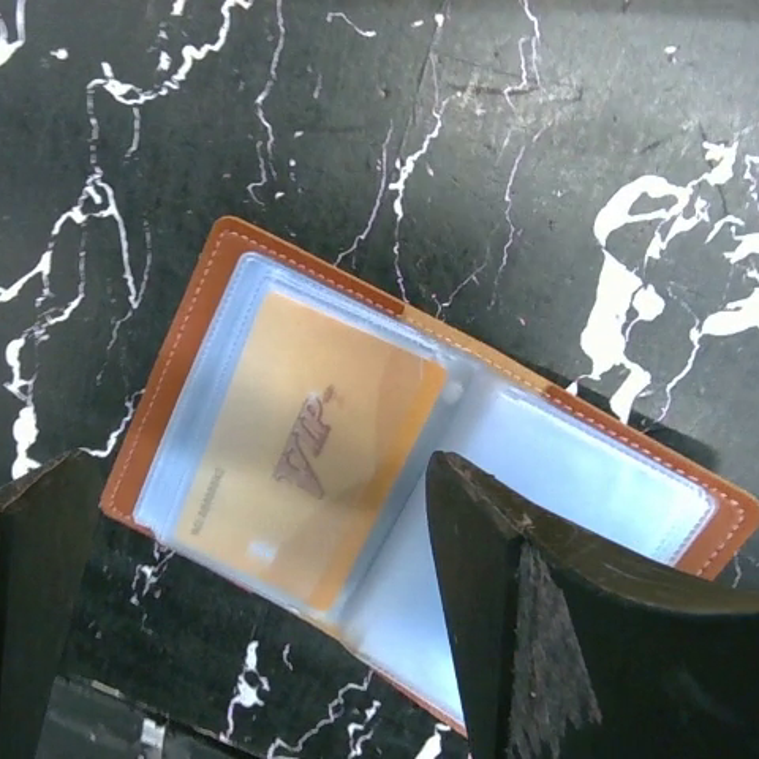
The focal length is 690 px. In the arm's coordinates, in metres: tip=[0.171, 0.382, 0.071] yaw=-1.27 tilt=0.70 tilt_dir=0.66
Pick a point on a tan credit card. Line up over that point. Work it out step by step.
Tan credit card: at (331, 396)
Spot straight below the gripper: (310, 411)
Gap right in the image ~ 0.006 m
Gap up in the image ~ 0.005 m
Image right, in the arm's axes = (cos(yaw), sin(yaw)) = (cos(-1.27), sin(-1.27)) = (0.296, -0.955)
Image up, in the arm's axes = (-sin(yaw), cos(yaw)) = (0.955, 0.296)
Move = gap right * image right + gap up * image up = 0.006 * (0.296, -0.955) + 0.005 * (0.955, 0.296) = (0.007, -0.004) m
Goal = tip + move = (0.171, 0.382) + (0.007, -0.004) = (0.178, 0.378) m
Length of the move = sqrt(0.007**2 + (-0.004)**2) = 0.008 m
Lined up before the move (within 0.02 m)? 0.008 < 0.02, so yes
